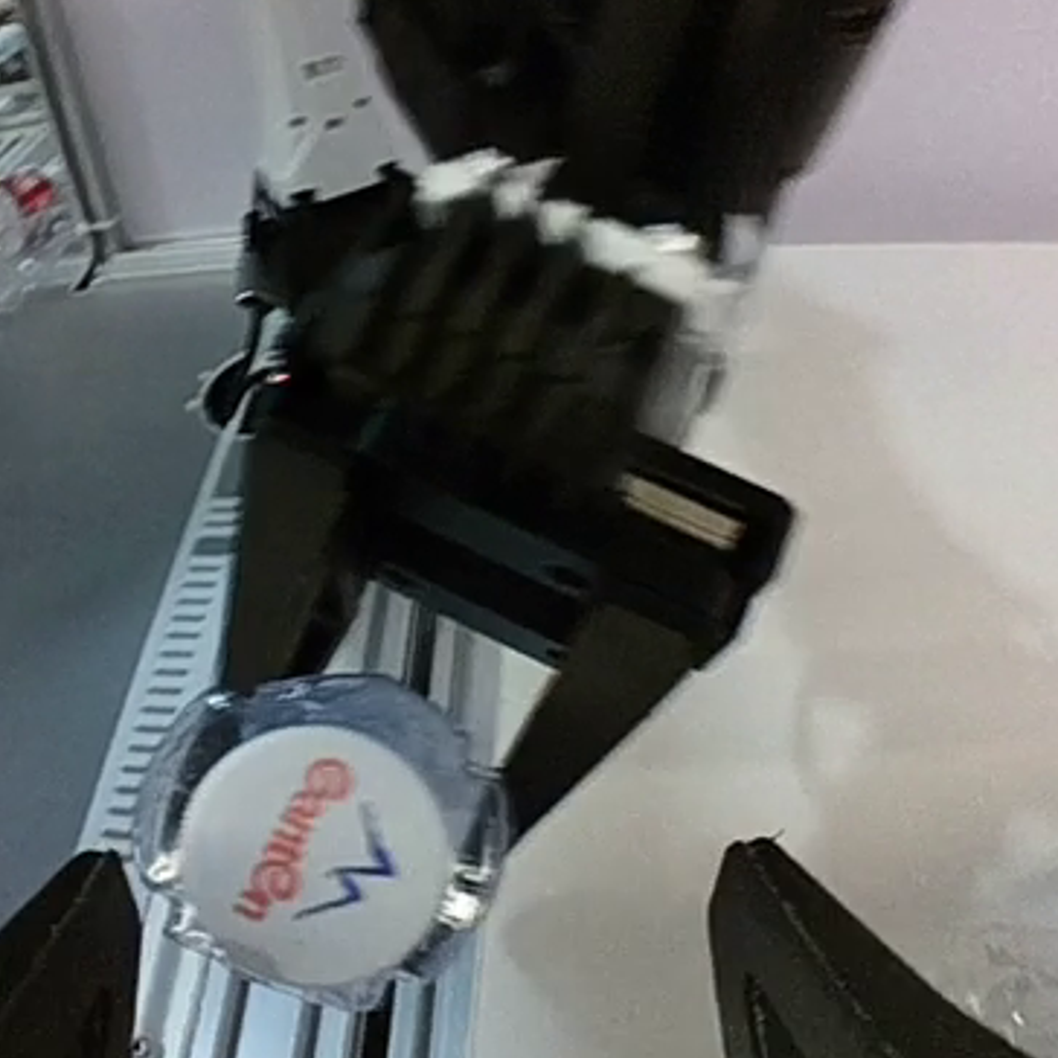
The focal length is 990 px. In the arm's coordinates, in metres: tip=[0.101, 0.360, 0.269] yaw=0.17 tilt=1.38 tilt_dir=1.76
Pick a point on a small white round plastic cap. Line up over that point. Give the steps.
Small white round plastic cap: at (321, 861)
Spot straight below the gripper: (439, 950)
Offset right in the image ≈ -0.013 m
Offset up in the image ≈ 0.009 m
Image right, in the arm's axes = (cos(yaw), sin(yaw)) = (cos(0.17), sin(0.17)) = (0.986, 0.169)
Image up, in the arm's axes = (-sin(yaw), cos(yaw)) = (-0.169, 0.986)
Move = offset right × image right + offset up × image up = -0.013 × (0.986, 0.169) + 0.009 × (-0.169, 0.986) = (-0.014, 0.007) m
Target = tip + move = (0.101, 0.360) + (-0.014, 0.007) = (0.087, 0.367) m
Length of the move = √((-0.014)² + 0.007²) = 0.016 m
Lined up to begin with (within 0.02 m)? 0.016 < 0.02, so yes
